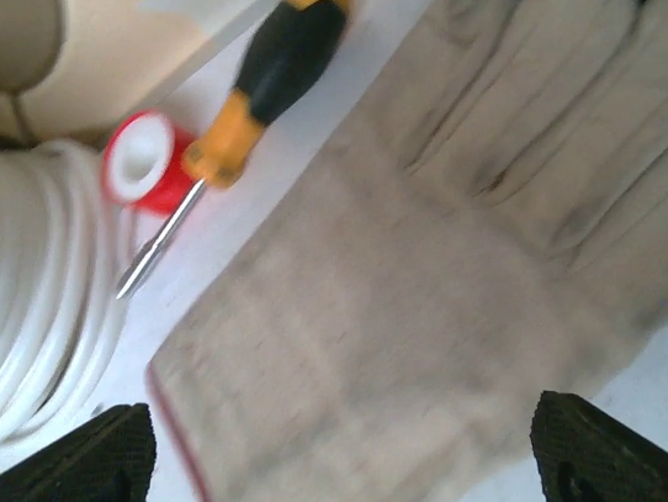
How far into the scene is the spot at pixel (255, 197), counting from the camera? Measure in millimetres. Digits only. 230
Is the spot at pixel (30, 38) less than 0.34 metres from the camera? Yes
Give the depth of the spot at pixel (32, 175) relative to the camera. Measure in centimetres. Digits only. 26.8
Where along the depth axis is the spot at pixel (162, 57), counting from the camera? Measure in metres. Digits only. 0.289
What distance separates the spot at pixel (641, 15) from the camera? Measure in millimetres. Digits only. 160
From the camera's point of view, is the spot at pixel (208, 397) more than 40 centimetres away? No
